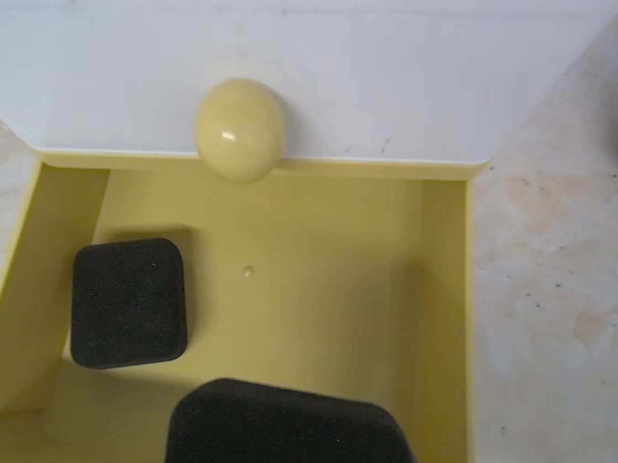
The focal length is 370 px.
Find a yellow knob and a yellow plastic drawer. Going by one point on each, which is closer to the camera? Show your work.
Yellow knob: at (241, 116), depth ~ 10.7 cm
Yellow plastic drawer: at (329, 274), depth ~ 20.7 cm
Depths: 10.7 < 20.7
Closer: yellow knob
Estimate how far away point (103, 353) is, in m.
0.180
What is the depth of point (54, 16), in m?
0.092
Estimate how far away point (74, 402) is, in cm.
19.5
